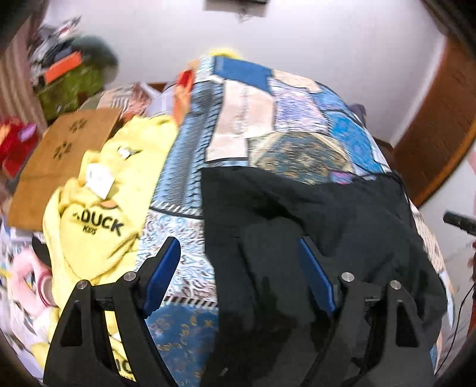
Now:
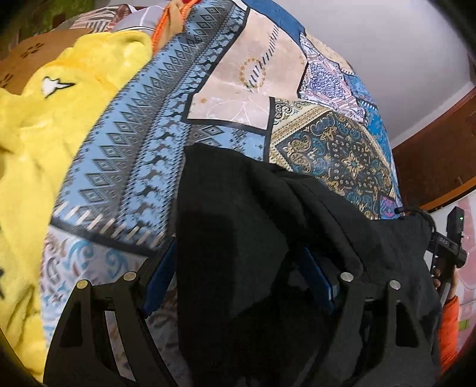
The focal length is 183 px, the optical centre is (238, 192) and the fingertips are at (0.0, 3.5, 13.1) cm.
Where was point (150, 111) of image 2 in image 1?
[187, 160]
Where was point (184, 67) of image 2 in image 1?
[197, 132]
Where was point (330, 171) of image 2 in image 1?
[288, 168]
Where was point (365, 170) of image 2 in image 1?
[316, 160]
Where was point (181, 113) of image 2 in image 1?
[203, 159]
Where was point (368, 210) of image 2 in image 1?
[318, 182]
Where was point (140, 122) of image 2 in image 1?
[183, 166]
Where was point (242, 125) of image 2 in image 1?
[234, 158]
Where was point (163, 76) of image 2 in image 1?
[188, 140]
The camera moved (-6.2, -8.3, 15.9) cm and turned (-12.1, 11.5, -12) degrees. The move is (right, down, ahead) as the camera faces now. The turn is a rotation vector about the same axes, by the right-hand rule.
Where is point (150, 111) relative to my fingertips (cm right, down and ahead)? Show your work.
Same point in image 1: (187, 160)
Lens distortion: too large to triangulate
Depth ≈ 16.4 cm
Right of the camera ≈ -9.2 cm
Down from the camera ≈ -8.5 cm
Offset = (right, down, depth) − fingertips = (-9.2, -8.5, 16.4) − (0.0, 3.5, 13.1) = (-9.2, -12.0, 3.3) cm
If I closed now, would that point be between the fingertips? no
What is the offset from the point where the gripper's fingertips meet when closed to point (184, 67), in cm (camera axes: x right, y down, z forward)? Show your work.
Same point in image 1: (197, 132)
Lens distortion: too large to triangulate
Depth ≈ 20.5 cm
Right of the camera ≈ -7.6 cm
Down from the camera ≈ -17.6 cm
Offset = (right, down, depth) − fingertips = (-7.6, -17.6, 20.5) − (0.0, 3.5, 13.1) = (-7.6, -21.1, 7.4) cm
If I closed now, would that point be between the fingertips? no
